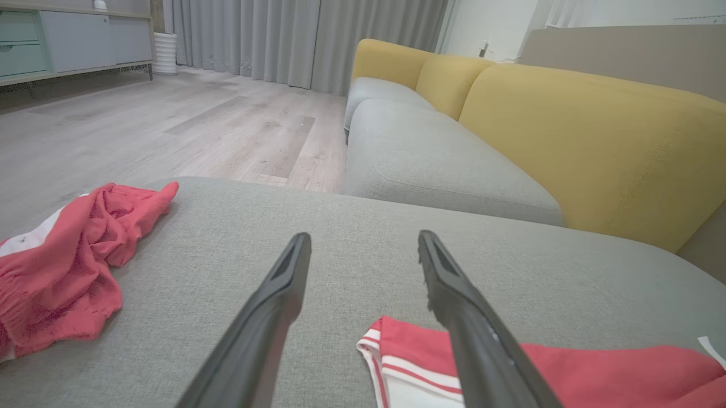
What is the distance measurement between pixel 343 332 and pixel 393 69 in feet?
9.42

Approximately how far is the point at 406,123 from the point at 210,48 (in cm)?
336.7

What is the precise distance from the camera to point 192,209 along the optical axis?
351mm

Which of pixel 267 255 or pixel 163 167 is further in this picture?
pixel 163 167

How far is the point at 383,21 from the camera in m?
3.22

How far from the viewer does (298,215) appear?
0.38 metres

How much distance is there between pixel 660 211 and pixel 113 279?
102.2 centimetres

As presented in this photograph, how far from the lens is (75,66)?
5.333 ft

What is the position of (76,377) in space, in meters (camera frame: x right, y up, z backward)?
(-0.192, -0.109, -0.173)

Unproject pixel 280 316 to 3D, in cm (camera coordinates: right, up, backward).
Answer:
(-2.2, -2.7, -7.3)

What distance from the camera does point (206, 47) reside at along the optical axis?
10.617 feet

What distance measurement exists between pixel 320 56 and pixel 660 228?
3600mm

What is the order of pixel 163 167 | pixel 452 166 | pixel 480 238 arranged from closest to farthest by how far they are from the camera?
pixel 480 238
pixel 452 166
pixel 163 167

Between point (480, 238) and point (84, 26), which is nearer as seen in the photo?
point (480, 238)

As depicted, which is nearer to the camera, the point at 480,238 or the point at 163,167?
the point at 480,238

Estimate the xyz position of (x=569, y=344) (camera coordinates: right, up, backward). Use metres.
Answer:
(0.203, -0.127, -0.263)

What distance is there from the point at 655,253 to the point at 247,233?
75.7 cm

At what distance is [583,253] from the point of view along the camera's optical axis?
0.43 metres

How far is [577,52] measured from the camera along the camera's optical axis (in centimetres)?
122.5

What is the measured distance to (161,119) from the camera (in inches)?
64.34

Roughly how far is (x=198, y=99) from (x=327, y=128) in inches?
41.03

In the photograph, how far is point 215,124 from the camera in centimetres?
172.4

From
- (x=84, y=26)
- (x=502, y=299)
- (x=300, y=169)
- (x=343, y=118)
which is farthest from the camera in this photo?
(x=343, y=118)
